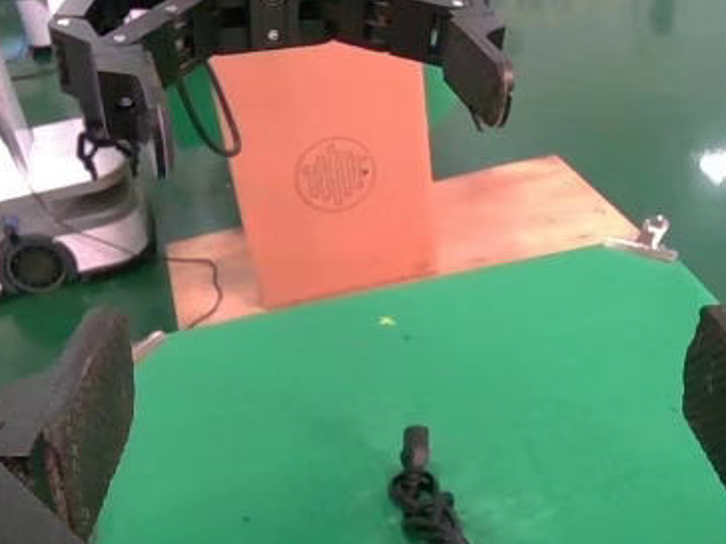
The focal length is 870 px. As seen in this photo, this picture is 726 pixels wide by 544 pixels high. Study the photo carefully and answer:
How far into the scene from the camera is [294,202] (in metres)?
1.493

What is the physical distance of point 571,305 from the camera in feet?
2.630

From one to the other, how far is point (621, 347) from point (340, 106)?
2.556 ft

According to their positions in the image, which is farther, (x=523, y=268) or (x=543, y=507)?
(x=523, y=268)

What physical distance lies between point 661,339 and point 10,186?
1555mm

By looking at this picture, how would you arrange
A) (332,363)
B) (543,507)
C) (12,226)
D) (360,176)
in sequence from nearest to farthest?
(543,507)
(332,363)
(360,176)
(12,226)

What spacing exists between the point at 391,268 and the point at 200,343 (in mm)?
840

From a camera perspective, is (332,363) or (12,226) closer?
(332,363)

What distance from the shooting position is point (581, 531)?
1.921ft

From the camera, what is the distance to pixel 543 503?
609mm

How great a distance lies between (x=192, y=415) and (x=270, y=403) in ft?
0.210

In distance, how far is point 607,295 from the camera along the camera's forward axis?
811mm

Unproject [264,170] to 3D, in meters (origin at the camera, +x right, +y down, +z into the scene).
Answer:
(-0.164, -0.168, 1.451)

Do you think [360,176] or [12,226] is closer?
[360,176]

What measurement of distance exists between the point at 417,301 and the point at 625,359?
196 mm

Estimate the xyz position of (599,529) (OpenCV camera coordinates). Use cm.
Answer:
(16.1, 17.5, 58.7)

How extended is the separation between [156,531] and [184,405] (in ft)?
0.428

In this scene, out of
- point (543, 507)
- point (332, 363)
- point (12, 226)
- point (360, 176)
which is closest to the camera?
point (543, 507)

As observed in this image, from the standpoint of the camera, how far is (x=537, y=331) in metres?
0.773

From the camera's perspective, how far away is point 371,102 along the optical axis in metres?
1.409

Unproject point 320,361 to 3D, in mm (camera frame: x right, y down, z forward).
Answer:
(-37, 78, 755)

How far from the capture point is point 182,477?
25.68 inches

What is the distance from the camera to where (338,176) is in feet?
4.849
